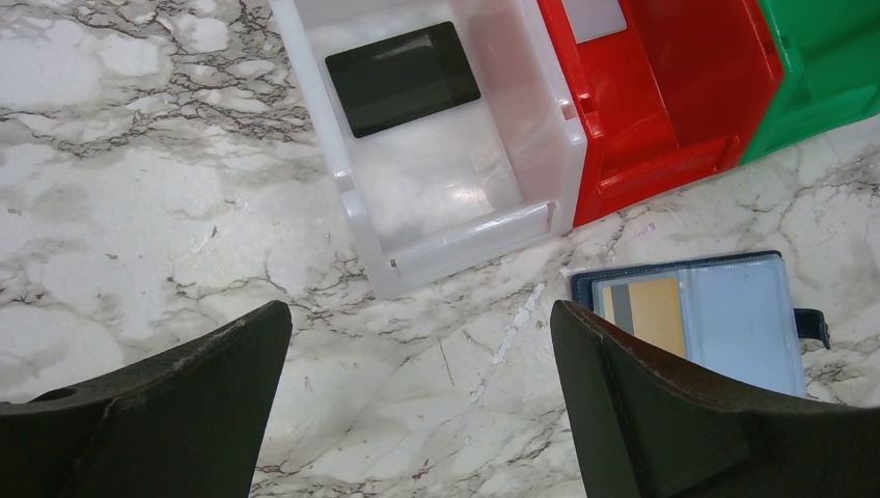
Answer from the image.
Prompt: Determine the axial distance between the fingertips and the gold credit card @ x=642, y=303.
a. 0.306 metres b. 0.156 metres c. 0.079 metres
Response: c

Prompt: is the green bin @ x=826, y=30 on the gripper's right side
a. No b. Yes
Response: b

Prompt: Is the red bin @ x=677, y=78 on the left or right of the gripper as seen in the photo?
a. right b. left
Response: a

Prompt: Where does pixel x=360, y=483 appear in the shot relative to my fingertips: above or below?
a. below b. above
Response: a

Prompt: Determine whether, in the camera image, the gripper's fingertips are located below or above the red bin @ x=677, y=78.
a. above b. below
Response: b

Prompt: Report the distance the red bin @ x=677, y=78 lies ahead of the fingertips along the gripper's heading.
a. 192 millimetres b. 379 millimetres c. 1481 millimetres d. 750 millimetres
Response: a

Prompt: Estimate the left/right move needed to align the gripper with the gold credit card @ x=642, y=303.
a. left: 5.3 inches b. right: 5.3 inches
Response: b

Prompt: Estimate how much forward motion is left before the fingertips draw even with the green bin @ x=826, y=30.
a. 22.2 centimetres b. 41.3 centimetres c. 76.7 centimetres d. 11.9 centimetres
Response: a

